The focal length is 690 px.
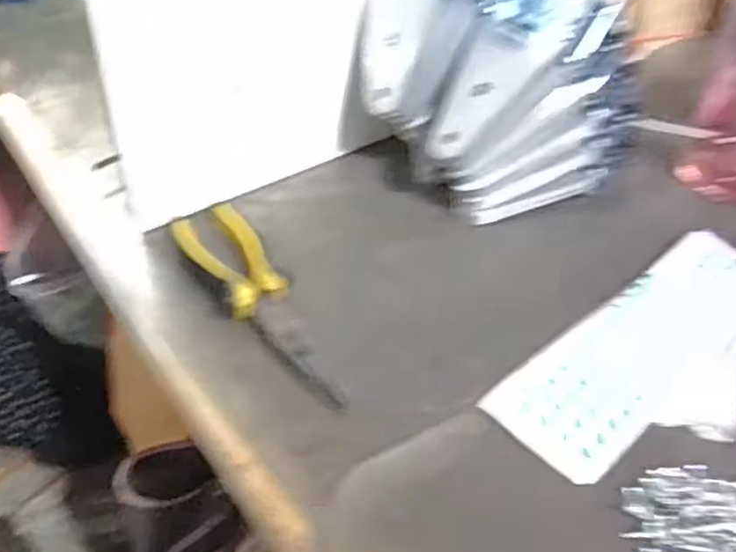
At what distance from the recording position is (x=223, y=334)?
1.422ft

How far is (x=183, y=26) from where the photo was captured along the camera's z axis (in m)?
0.452

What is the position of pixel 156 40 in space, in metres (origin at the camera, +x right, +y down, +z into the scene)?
(-0.141, -0.155, 0.441)

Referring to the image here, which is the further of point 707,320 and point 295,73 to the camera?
point 295,73

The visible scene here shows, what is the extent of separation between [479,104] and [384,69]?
74 millimetres

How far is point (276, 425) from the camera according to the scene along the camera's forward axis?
38.5 centimetres

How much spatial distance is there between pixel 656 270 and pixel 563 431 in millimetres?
155

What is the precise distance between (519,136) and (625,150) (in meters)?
0.101

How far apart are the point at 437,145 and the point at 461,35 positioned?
0.077 metres

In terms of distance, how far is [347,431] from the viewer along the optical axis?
0.384 metres

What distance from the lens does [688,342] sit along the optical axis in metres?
0.448

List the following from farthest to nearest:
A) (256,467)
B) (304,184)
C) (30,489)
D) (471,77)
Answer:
(30,489), (304,184), (471,77), (256,467)

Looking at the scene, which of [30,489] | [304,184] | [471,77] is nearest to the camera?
[471,77]

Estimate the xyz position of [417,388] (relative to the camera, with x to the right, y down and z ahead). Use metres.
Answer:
(0.027, 0.067, 0.418)

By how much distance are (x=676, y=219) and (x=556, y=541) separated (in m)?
0.285

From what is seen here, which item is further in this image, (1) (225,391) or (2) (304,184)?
(2) (304,184)

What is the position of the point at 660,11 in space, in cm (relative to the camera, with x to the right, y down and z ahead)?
(27.4, -25.4, 72.7)

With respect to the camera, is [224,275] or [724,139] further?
[724,139]

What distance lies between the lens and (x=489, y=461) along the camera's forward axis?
1.248 ft

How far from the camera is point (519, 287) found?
0.491m

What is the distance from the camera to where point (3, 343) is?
819 millimetres

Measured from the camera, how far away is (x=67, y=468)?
1133 mm

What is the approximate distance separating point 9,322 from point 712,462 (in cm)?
76.6
